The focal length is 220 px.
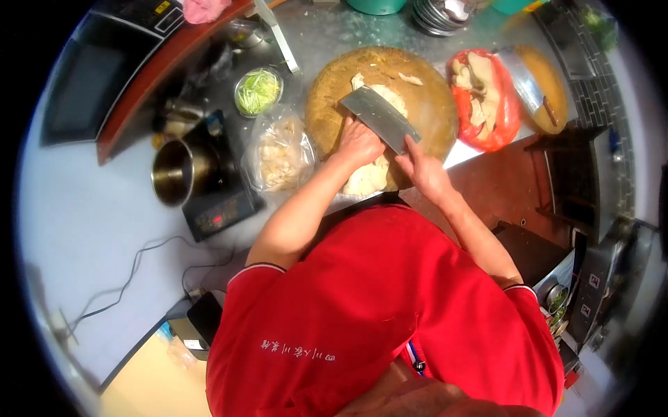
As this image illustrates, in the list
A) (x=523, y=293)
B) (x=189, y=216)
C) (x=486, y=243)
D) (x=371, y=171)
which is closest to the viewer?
(x=523, y=293)

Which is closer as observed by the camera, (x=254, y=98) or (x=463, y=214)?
(x=463, y=214)

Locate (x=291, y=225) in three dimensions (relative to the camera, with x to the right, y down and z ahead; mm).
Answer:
(-101, 21, 366)

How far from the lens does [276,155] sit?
562mm

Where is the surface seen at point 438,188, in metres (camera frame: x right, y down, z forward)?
(0.180, -0.051, 0.406)

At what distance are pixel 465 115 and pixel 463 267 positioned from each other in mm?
496

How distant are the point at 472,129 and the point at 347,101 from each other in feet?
1.270

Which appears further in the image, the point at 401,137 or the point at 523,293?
the point at 401,137

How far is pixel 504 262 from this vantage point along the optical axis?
33.3 cm

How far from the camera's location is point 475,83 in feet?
1.615

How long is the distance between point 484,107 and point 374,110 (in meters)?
0.379

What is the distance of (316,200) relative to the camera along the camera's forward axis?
401 mm

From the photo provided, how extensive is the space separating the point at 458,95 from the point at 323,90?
394mm

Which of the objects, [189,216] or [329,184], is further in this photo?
[189,216]

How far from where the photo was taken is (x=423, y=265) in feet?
0.839

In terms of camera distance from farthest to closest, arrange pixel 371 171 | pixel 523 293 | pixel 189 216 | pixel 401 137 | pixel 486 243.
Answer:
pixel 189 216 → pixel 371 171 → pixel 401 137 → pixel 486 243 → pixel 523 293

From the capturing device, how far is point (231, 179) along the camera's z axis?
562mm

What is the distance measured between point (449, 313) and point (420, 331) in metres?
0.040

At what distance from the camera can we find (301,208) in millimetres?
381

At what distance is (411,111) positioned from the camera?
0.482 metres

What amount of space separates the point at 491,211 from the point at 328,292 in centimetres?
172.5

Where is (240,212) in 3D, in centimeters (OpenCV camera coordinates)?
(-32.9, -0.3, 59.0)

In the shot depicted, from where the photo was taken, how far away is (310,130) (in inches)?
19.27
